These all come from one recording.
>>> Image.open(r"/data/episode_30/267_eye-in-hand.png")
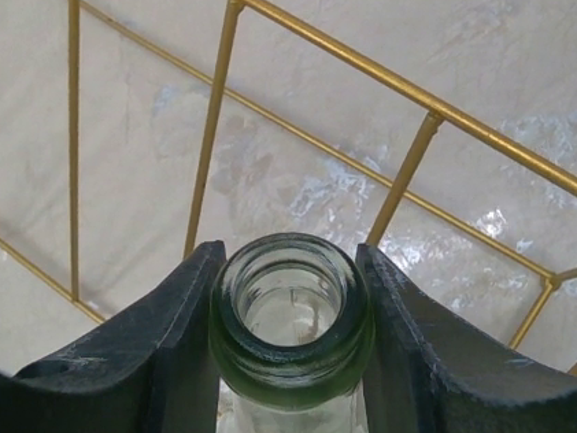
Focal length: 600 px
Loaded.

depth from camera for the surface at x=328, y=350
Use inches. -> 4.5
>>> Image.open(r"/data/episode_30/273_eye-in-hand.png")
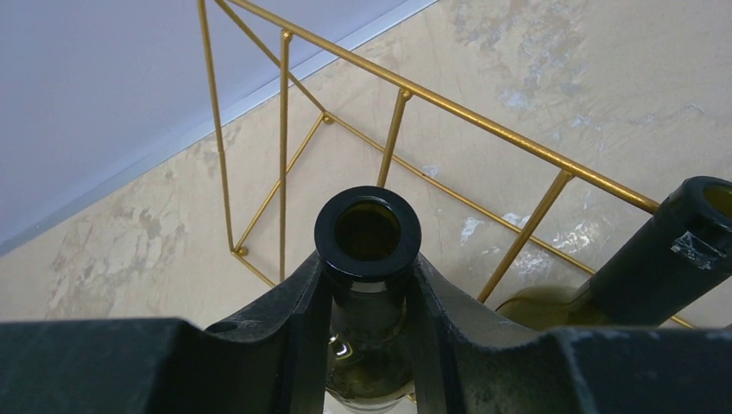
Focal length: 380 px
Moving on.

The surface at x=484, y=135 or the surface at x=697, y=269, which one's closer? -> surface at x=697, y=269
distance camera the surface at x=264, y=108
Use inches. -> 18.7
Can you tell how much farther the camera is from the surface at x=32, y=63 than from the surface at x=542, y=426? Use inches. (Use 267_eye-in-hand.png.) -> 17.1
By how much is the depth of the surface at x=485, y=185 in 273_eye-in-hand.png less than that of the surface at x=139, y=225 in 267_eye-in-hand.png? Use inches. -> 2.6
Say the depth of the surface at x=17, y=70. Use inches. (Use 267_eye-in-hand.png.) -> 19.0
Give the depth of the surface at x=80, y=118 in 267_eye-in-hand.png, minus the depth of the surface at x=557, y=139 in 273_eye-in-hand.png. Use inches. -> 4.1
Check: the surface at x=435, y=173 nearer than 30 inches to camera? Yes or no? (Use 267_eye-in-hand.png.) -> yes
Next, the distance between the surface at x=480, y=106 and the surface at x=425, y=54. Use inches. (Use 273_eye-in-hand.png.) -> 3.5
